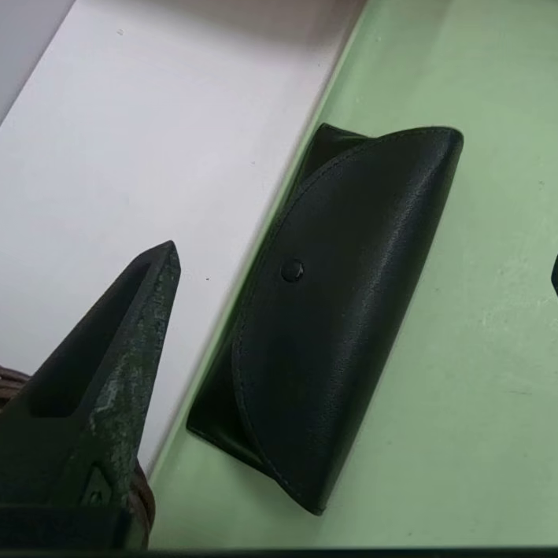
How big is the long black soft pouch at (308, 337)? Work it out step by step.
True size ≈ 16.2 cm
Endpoints: (253, 466), (397, 132)
Size in the image = sqrt((397 - 253)^2 + (466 - 132)^2) = 364 px
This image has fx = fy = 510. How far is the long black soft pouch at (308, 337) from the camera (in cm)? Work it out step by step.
Distance from the camera = focal length * true size / size in the image = 510 * 16.2 / 364 = 22.7 cm
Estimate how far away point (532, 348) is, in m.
0.24
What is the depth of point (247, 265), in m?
0.26
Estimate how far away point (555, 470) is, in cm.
22.7
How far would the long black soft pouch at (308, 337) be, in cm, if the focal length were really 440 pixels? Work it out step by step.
Distance from the camera = focal length * true size / size in the image = 440 * 16.2 / 364 = 19.6 cm
